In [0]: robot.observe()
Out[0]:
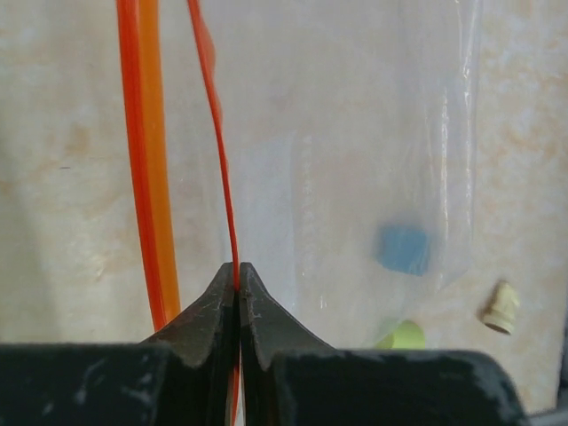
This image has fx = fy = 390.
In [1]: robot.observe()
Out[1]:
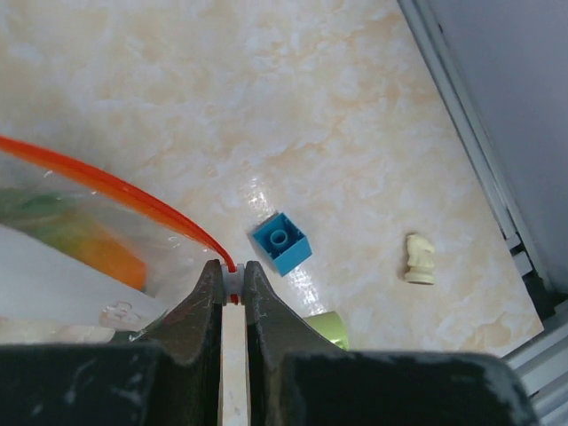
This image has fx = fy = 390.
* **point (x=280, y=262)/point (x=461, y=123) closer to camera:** Point (x=280, y=262).
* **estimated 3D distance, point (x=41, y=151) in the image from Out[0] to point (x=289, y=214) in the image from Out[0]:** 0.170m.
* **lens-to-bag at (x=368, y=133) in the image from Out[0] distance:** 0.297m.
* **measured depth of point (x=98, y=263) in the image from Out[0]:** 0.245m.
